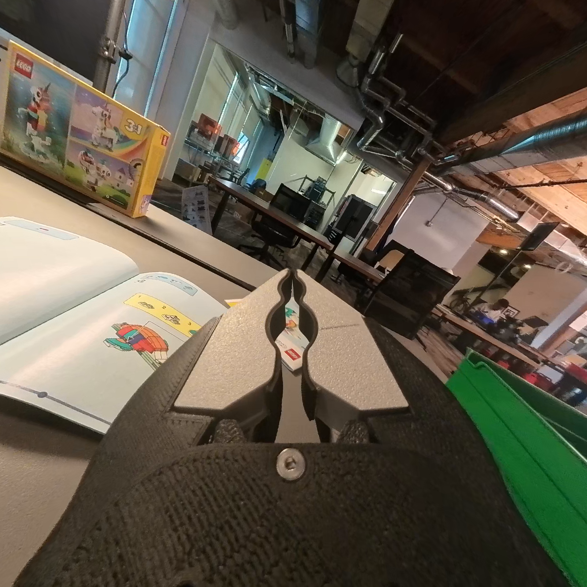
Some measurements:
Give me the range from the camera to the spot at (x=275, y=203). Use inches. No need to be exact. Approximately 122 inches
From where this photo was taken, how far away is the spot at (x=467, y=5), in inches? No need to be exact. Approximately 103 inches
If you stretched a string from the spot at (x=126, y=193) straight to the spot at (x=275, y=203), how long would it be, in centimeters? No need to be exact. Approximately 289 centimeters
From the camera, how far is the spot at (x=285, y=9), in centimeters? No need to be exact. Approximately 319 centimeters
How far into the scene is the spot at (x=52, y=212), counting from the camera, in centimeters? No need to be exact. Approximately 29 centimeters
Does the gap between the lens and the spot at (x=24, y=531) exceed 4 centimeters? Yes
